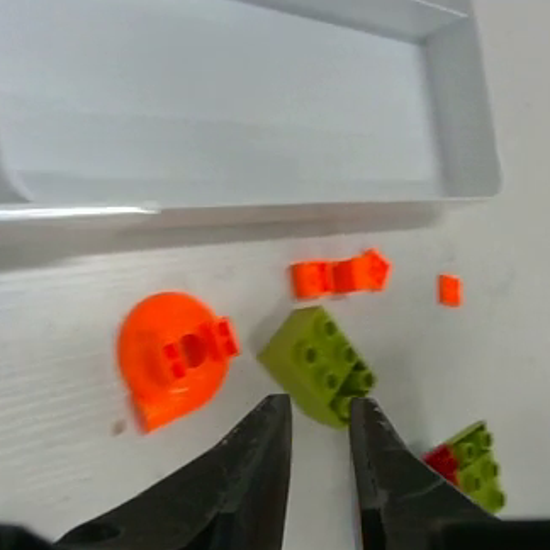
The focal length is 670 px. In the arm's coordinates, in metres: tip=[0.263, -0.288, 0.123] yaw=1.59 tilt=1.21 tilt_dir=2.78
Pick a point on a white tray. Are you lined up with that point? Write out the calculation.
White tray: pixel (123, 73)
Where the gripper would land, going straight down: (99, 426)
Error right in the picture: about -0.002 m
Error up in the picture: about 0.131 m
Picture right, in the arm's axes = (cos(yaw), sin(yaw)) = (cos(1.59), sin(1.59)) = (-0.019, 1.000)
Picture up, in the arm's axes = (-sin(yaw), cos(yaw)) = (-1.000, -0.019)
Move = error right * picture right + error up * picture up = -0.002 * (-0.019, 1.000) + 0.131 * (-1.000, -0.019) = (-0.131, -0.004) m
Target = tip + move = (0.263, -0.288) + (-0.131, -0.004) = (0.132, -0.292) m
Length of the move = sqrt((-0.131)^2 + (-0.004)^2) = 0.131 m
Lined up (within 0.02 m)? 0.131 >= 0.02, so no
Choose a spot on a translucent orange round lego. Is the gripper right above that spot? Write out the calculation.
Translucent orange round lego: pixel (175, 350)
Where the gripper would land, going straight down: (99, 426)
Error right in the picture: about 0.022 m
Error up in the picture: about 0.028 m
Picture right, in the arm's axes = (cos(yaw), sin(yaw)) = (cos(1.59), sin(1.59)) = (-0.019, 1.000)
Picture up, in the arm's axes = (-sin(yaw), cos(yaw)) = (-1.000, -0.019)
Move = error right * picture right + error up * picture up = 0.022 * (-0.019, 1.000) + 0.028 * (-1.000, -0.019) = (-0.028, 0.021) m
Target = tip + move = (0.263, -0.288) + (-0.028, 0.021) = (0.235, -0.267) m
Length of the move = sqrt((-0.028)^2 + 0.021^2) = 0.035 m
Lined up (within 0.02 m)? 0.035 >= 0.02, so no
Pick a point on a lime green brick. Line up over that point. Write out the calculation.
Lime green brick: pixel (308, 355)
Where the gripper would land, going straight down: (99, 426)
Error right in the picture: about 0.082 m
Error up in the picture: about 0.031 m
Picture right, in the arm's axes = (cos(yaw), sin(yaw)) = (cos(1.59), sin(1.59)) = (-0.019, 1.000)
Picture up, in the arm's axes = (-sin(yaw), cos(yaw)) = (-1.000, -0.019)
Move = error right * picture right + error up * picture up = 0.082 * (-0.019, 1.000) + 0.031 * (-1.000, -0.019) = (-0.033, 0.081) m
Target = tip + move = (0.263, -0.288) + (-0.033, 0.081) = (0.230, -0.207) m
Length of the move = sqrt((-0.033)^2 + 0.081^2) = 0.087 m
Lined up to begin with (within 0.02 m)? 0.087 >= 0.02, so no
